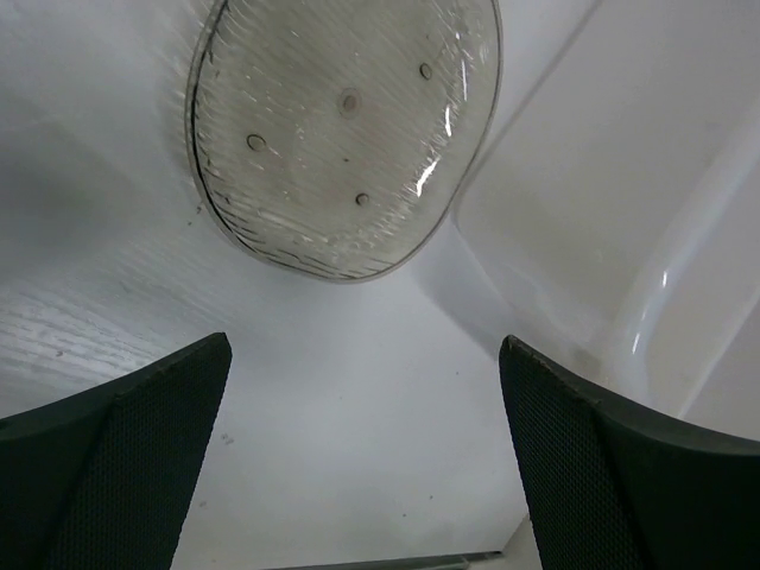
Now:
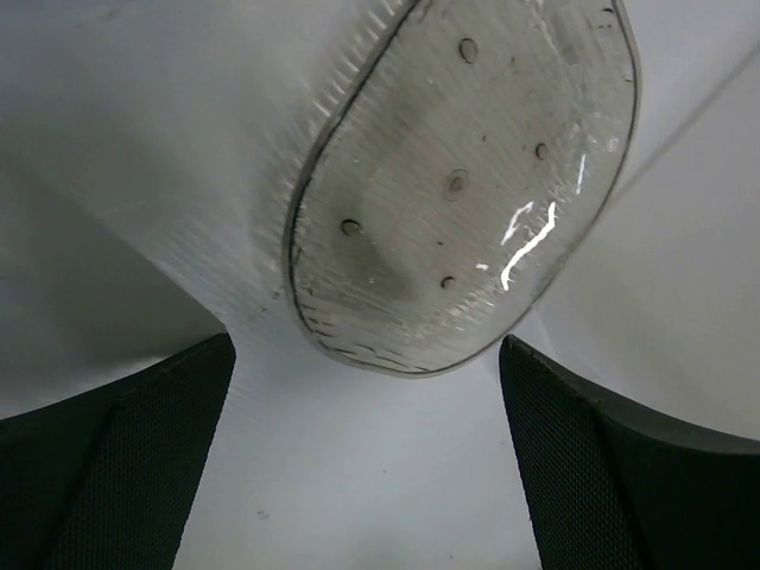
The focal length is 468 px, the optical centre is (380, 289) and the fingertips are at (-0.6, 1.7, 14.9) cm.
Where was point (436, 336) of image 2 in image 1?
[360, 250]
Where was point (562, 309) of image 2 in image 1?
[475, 219]
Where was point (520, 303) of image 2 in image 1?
[434, 215]
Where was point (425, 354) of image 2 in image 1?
[352, 265]
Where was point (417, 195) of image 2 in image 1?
[314, 113]
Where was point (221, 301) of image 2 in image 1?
[146, 213]
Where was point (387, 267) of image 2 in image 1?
[299, 183]
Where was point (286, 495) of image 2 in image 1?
[247, 418]
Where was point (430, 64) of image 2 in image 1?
out of view
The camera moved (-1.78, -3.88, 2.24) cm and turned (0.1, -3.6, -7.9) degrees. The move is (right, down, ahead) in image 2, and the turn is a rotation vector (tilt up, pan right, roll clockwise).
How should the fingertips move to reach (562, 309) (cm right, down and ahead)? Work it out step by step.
Match in image 1: (475, 219)
Lens distortion: small
Corrected for the turn = (475, 219) rotated by (-0.1, 3.6, 7.9) degrees = (515, 235)
Parallax in y = 235 - 309 = -74 px
Pixels from centre = 235 - 289 = -54 px
Depth = (focal length · move down - pixels from centre · move ahead) / parallax = (468 · (-3.88) - (-54) · 2.24) / (-74) = (-1815.84 - (-120.96)) / (-74) = -1694.88 / (-74) = 22.9 cm
Right of the camera = (x - centre x) · depth / focal length = (562 - 380) · 22.9 / 468 = 8.9 cm
Down from the camera = (y - centre y) · depth / focal length = (309 - 289) · 22.9 / 468 = 1.0 cm
From the fingertips = (right, down, depth) - fingertips = (8.9, 1.0, 22.9) - (-0.6, 1.7, 14.9) = (9.5, -0.7, 8.0) cm
Between the fingers? no
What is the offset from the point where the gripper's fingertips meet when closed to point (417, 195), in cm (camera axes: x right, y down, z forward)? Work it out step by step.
Match in image 1: (314, 113)
Lens distortion: small
Corrected for the turn = (314, 113) rotated by (-0.1, 3.6, 7.9) degrees = (368, 110)
Parallax in y = 110 - 195 = -85 px
Pixels from centre = 110 - 289 = -179 px
Depth = (focal length · move down - pixels from centre · move ahead) / parallax = (468 · (-3.88) - (-179) · 2.24) / (-85) = (-1815.84 - (-400.96)) / (-85) = -1414.88 / (-85) = 16.6 cm
Right of the camera = (x - centre x) · depth / focal length = (417 - 380) · 16.6 / 468 = 1.3 cm
Down from the camera = (y - centre y) · depth / focal length = (195 - 289) · 16.6 / 468 = -3.3 cm
From the fingertips = (right, down, depth) - fingertips = (1.3, -3.3, 16.6) - (-0.6, 1.7, 14.9) = (1.9, -5.0, 1.7) cm
Between the fingers? no
